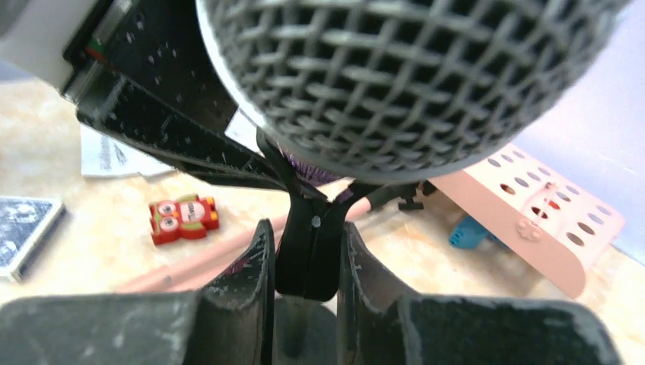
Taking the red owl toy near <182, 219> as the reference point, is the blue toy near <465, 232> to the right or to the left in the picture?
Right.
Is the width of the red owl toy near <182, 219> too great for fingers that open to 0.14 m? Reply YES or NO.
NO.
